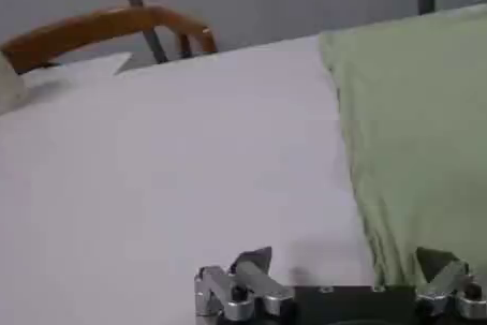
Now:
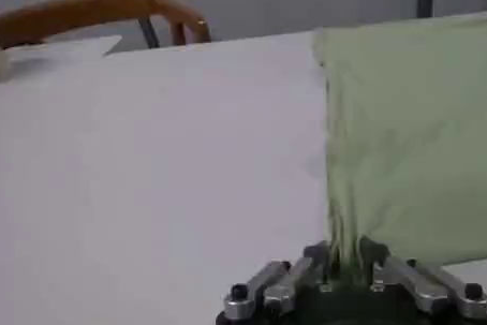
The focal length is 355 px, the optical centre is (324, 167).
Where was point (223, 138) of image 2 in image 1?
[239, 153]
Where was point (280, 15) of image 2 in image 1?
[282, 18]
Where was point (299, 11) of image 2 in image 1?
[301, 13]
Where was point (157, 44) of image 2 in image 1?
[162, 55]
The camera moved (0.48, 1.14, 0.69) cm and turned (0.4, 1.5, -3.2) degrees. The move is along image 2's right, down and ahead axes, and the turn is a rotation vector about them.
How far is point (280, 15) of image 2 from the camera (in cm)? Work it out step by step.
In image 1: (282, 18)
Lens distortion: small
Without the rotation = (282, 18) rotated by (-0.4, -1.5, 3.2) degrees = (281, 18)
Parallax in y = 18 - 15 = 3 px, too small to triangulate
Depth by eye ≈ 156.9 cm
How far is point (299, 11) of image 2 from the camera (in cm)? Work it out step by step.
In image 1: (301, 13)
Lens distortion: small
Without the rotation = (301, 13) rotated by (-0.4, -1.5, 3.2) degrees = (300, 14)
Parallax in y = 14 - 11 = 3 px, too small to triangulate
Depth by eye ≈ 156.3 cm
